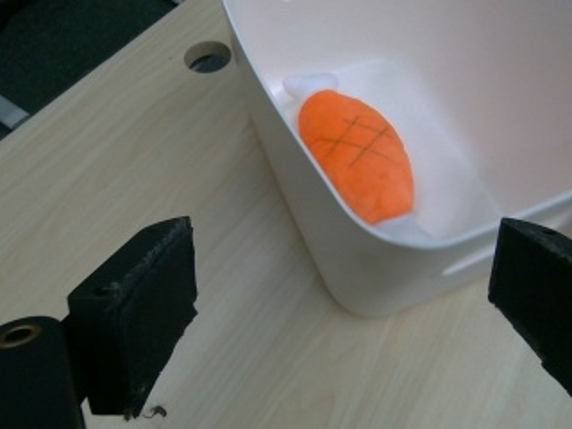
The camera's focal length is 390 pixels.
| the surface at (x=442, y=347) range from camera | 26.9 cm |
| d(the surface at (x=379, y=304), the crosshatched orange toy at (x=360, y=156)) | 11.1 cm |
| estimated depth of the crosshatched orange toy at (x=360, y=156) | 28.9 cm |
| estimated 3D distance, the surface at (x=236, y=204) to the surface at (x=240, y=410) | 15.6 cm |
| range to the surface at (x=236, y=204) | 32.9 cm |
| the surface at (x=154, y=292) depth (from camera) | 7.7 cm |
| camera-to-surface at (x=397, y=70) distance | 38.5 cm |
